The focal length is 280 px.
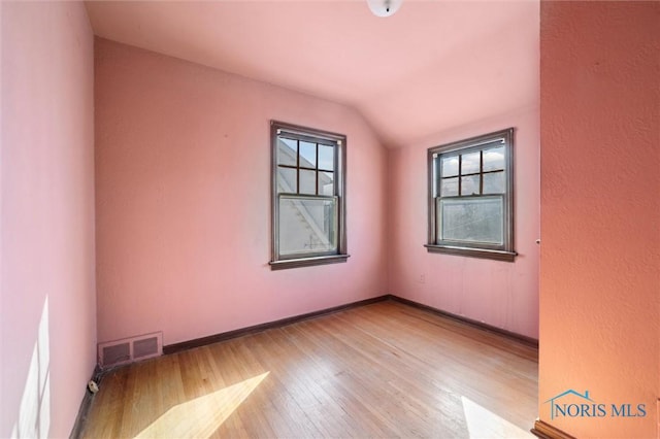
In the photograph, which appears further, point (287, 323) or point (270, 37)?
point (287, 323)

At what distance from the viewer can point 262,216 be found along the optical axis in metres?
2.89

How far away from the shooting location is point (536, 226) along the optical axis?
2543 millimetres

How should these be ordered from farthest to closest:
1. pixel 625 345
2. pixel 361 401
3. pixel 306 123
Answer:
pixel 306 123
pixel 361 401
pixel 625 345

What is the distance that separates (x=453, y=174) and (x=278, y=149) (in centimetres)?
204

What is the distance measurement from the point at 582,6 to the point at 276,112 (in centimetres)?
241

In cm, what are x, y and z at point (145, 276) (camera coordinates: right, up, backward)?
(-152, -47, -232)

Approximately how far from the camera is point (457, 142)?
10.3ft

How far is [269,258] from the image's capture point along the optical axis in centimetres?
294

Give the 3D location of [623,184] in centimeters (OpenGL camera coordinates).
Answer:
(126, 15, -121)

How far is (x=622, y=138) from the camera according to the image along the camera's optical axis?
3.96 feet

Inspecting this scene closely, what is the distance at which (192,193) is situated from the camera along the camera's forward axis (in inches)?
98.7

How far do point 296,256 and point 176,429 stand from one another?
6.08 feet

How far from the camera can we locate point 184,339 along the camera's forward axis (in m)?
2.48

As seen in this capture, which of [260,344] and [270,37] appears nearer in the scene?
[270,37]

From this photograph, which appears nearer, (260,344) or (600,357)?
(600,357)

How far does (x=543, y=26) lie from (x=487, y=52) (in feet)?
3.05

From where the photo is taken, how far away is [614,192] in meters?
1.23

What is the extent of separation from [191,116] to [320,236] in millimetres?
1847

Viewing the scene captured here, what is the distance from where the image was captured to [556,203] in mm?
1398

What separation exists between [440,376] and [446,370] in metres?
0.11

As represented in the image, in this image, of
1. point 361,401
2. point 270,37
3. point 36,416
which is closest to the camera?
point 36,416

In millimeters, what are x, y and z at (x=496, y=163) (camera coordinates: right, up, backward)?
(1725, 582, -2916)
